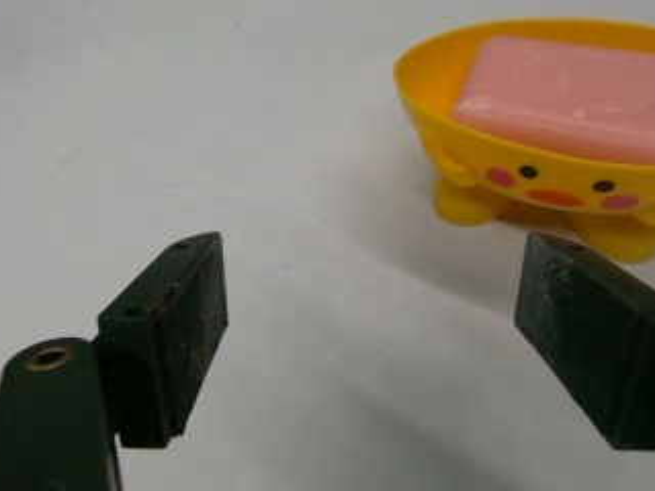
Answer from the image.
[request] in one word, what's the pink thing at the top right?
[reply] soap
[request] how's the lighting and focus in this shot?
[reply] the lighting is soft and a bit dim, and the image is slightly grainy but reasonably clear.
[request] What's the z-distance of the yellow-orange dish at (557, 172) from the camera?
[reply] About 5 in.
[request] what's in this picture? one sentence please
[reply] a pink bar of soap sits in a yellow dish with a cute face on it, on a pale surface, with two dark gripper fingers in the foreground.
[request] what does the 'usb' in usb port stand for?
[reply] universal serial bus
